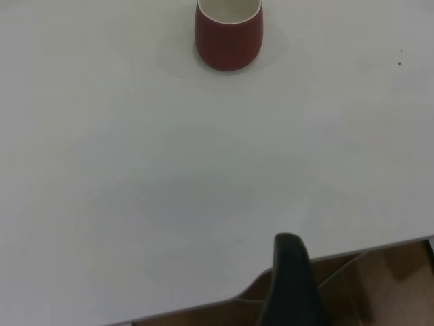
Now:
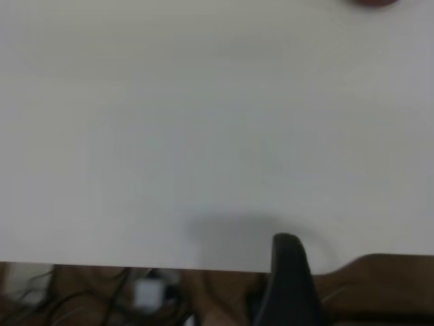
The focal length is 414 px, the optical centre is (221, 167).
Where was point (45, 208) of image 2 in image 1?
out of view
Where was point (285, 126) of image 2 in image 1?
[176, 172]
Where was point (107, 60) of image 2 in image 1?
out of view
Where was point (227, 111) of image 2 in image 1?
[120, 169]
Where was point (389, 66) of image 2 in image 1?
[251, 112]
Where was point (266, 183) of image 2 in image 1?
[166, 223]
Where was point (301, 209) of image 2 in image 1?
[202, 240]
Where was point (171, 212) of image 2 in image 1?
[74, 271]
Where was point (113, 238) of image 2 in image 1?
[13, 312]
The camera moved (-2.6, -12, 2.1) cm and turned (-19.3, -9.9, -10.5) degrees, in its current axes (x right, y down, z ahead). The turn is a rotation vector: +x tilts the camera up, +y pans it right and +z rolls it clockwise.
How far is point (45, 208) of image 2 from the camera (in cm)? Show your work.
Same point in image 1: out of view, so can't triangulate
Estimated depth ≈ 48.2 cm
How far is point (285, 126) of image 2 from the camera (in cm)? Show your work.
Same point in image 1: (176, 172)
Lens distortion: small
Corrected for the turn = (176, 172) rotated by (19.3, 9.9, 10.5) degrees = (261, 26)
Disparity in y = 26 - 126 = -100 px
Pixels from centre = 26 - 167 = -141 px
Depth = (focal length * move down - pixels from centre * move ahead) / disparity = (414 * (-12) - (-141) * 2.1) / (-100) = (-4968 - (-296.1)) / (-100) = -4671.9 / (-100) = 46.7 cm
